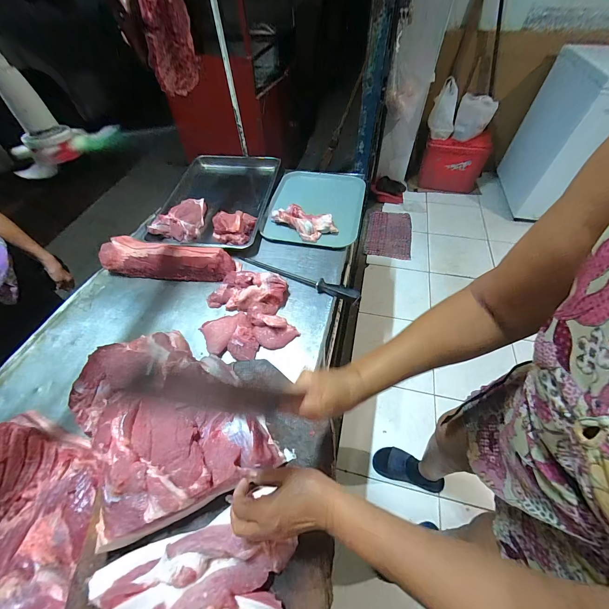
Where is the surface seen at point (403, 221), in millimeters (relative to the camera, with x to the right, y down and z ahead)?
(744, -625, 2064)

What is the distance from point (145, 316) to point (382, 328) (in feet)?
3.636

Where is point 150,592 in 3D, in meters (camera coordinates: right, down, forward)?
(-0.193, 0.362, 0.344)

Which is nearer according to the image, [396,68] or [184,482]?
[184,482]

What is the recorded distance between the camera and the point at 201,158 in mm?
1236

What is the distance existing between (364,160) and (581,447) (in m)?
2.074

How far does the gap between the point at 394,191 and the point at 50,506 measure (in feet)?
8.202

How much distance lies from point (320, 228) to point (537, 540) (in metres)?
0.849

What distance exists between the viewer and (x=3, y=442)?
534 mm

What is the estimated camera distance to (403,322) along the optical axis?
58.80 inches

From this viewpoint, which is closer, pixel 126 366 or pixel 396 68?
pixel 126 366

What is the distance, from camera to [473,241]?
188.8 cm

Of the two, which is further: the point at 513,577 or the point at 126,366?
the point at 126,366

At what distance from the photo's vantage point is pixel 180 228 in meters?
0.952

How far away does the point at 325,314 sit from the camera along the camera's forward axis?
0.756m

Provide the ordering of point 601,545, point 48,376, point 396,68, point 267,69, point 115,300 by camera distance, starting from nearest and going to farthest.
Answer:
1. point 601,545
2. point 48,376
3. point 115,300
4. point 396,68
5. point 267,69

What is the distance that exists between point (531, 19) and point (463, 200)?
108.3 cm

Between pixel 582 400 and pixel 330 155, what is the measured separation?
99.06 inches

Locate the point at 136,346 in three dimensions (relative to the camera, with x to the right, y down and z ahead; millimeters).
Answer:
(-397, 100, 649)

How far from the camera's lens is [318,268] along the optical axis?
0.865 metres

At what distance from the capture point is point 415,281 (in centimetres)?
168.7

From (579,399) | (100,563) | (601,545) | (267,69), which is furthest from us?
(267,69)

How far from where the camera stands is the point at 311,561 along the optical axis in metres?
0.385
